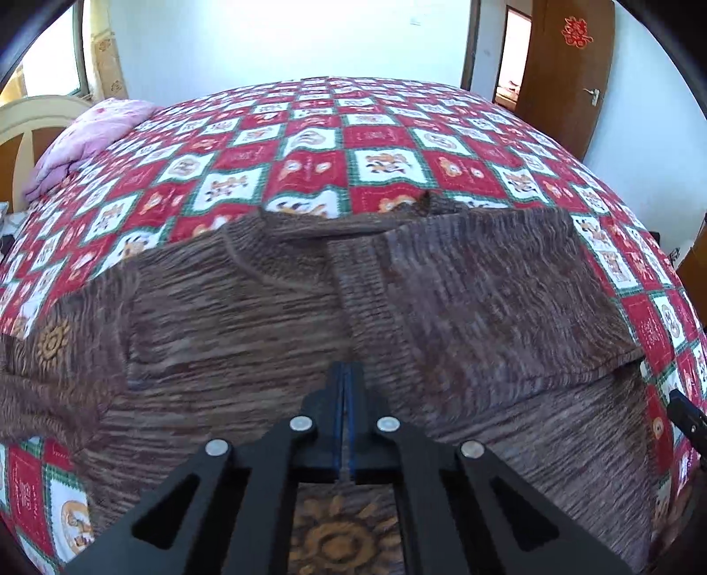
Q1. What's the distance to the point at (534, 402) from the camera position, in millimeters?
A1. 120 millimeters.

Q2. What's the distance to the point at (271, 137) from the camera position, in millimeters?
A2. 353 millimeters.

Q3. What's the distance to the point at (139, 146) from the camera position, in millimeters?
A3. 433 millimeters.

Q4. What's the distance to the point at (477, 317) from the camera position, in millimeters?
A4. 151 millimeters.

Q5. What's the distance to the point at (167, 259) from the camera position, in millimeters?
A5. 180 millimeters.

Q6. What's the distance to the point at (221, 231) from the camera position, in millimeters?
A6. 191 millimeters.

